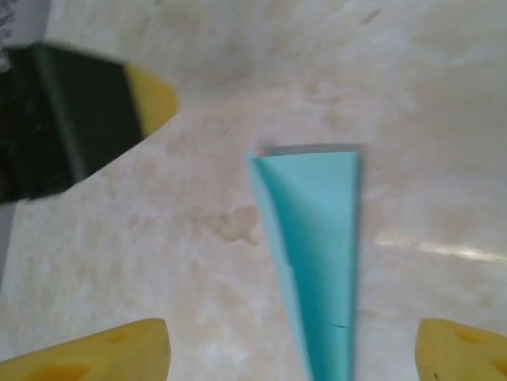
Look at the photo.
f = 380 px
Along the direction of approach, how far does the paper at pixel (306, 193) lie ahead of the tips? A rough figure will do. Answer in a sentence.
Answer:
The paper at pixel (306, 193) lies ahead of the gripper tips, along the gripper axis, by 0.15 m.
how much do we shift the wrist sideways to center the fingers on the paper at pixel (306, 193)
A rough figure will do. Answer in a sentence.
Answer:
The TCP must translate sideways to align with the paper at pixel (306, 193), by 0.01 m to the right.
